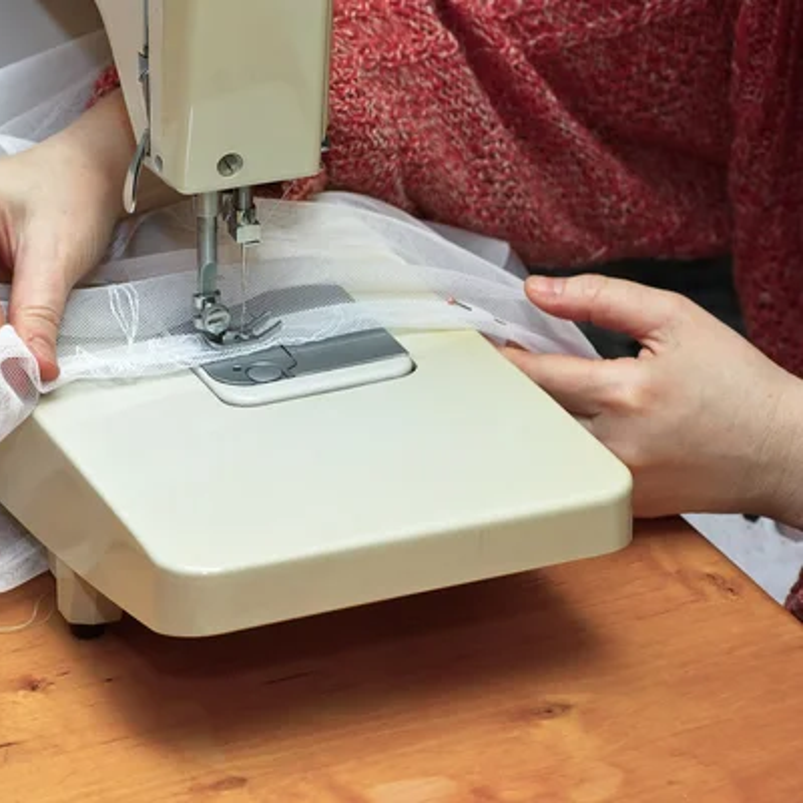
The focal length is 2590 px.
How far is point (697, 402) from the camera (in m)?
0.97
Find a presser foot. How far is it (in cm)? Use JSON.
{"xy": [227, 328], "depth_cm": 95.8}
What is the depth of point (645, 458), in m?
0.97
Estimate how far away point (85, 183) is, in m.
1.00
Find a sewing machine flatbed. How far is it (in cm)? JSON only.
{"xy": [304, 494], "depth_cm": 87.7}
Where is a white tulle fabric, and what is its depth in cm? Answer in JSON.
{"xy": [107, 324], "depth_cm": 96.3}
